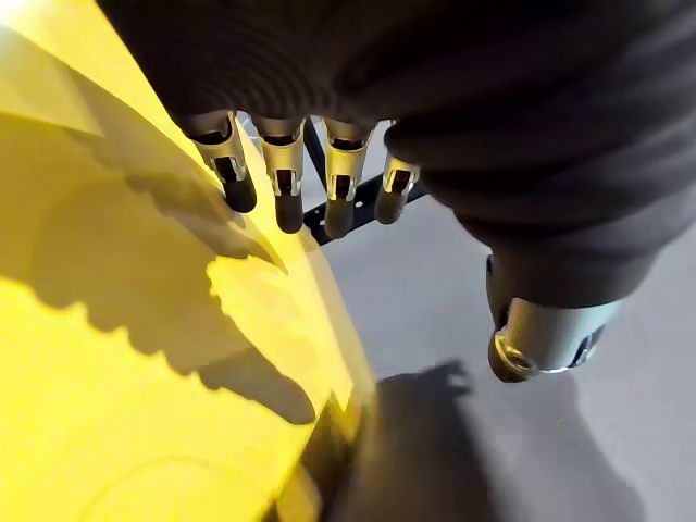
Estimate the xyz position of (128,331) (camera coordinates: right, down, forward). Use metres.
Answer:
(-0.071, 0.019, 0.104)

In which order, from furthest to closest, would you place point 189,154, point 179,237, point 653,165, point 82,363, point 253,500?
point 189,154, point 179,237, point 253,500, point 82,363, point 653,165

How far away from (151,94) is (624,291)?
0.757ft

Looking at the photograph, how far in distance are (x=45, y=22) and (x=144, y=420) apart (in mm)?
175

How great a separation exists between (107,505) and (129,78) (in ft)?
0.644

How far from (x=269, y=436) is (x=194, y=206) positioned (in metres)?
0.111

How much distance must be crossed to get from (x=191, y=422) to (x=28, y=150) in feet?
0.296

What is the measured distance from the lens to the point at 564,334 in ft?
0.311

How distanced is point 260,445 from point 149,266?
0.263 ft

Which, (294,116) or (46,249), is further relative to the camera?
(294,116)

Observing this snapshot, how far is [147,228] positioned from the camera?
0.130 m

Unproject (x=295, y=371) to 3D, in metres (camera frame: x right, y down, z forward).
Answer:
(-0.030, 0.049, 0.159)

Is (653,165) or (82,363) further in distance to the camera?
(82,363)

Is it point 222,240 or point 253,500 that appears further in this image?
point 222,240

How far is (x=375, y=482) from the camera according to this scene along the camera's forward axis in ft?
0.522

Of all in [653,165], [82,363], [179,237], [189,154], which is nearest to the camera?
[653,165]

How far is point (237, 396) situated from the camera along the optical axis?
0.436ft

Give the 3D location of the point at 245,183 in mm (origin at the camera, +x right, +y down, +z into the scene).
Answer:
(-49, -39, 146)

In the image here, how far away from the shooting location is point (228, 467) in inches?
4.54

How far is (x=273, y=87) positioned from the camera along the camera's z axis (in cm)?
6.3

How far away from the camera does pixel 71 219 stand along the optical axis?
0.116 m

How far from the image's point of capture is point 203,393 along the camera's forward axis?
0.394ft

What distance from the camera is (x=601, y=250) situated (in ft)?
0.217
